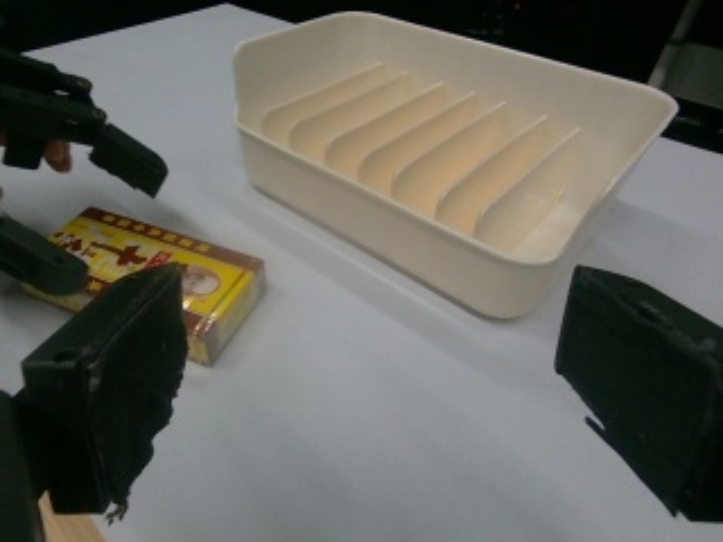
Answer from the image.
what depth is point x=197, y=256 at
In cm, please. 25.4 centimetres
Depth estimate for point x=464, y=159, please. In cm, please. 30.9 centimetres
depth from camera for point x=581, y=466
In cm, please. 21.3 centimetres
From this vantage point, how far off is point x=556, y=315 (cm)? 27.7 centimetres
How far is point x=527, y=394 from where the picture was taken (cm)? 23.7 centimetres
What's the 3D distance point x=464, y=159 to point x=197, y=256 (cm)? 17.1 centimetres
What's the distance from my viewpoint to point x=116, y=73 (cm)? 48.2 centimetres
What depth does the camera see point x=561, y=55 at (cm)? 190.5 centimetres
